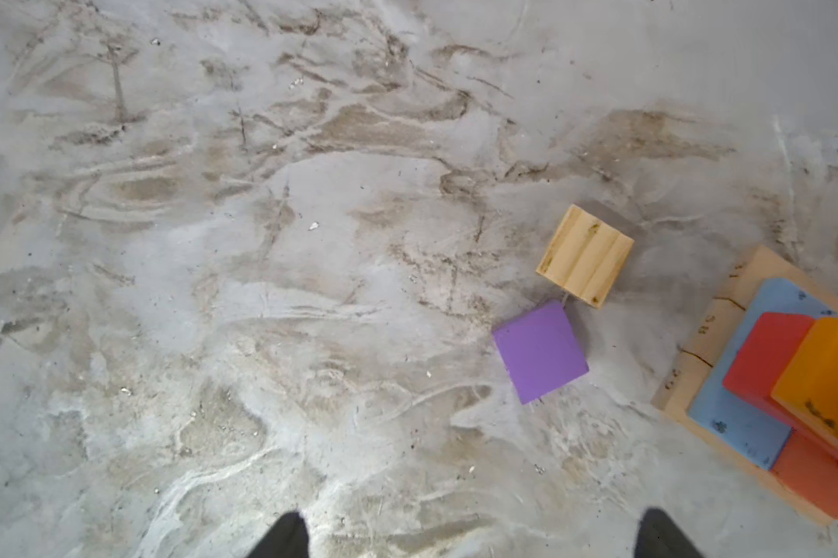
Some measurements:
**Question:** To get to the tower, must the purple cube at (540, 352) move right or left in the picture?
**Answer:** right

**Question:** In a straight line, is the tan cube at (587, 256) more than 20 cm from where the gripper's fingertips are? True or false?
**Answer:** False.

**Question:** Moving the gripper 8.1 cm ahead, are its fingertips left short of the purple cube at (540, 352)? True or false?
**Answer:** True.

